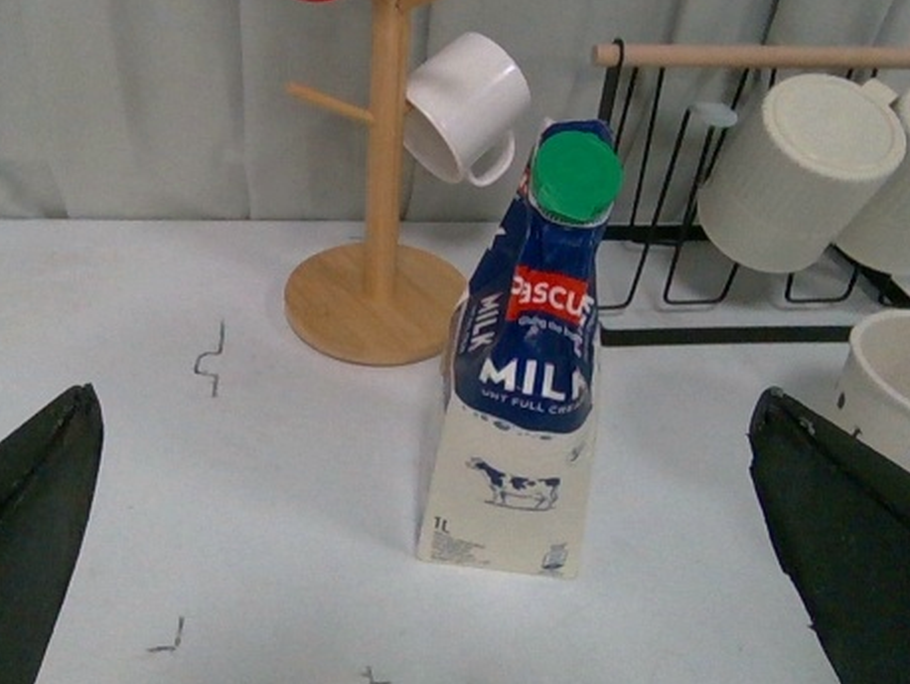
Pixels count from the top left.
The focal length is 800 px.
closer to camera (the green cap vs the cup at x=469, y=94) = the green cap
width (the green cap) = 3 centimetres
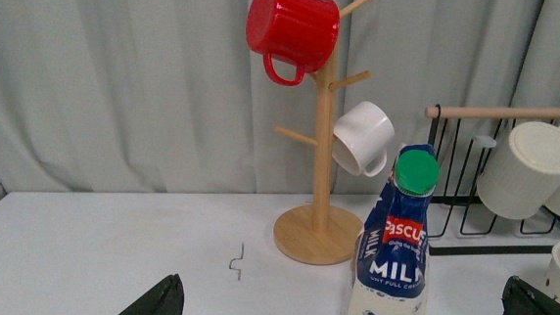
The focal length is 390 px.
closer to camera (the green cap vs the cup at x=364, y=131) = the green cap
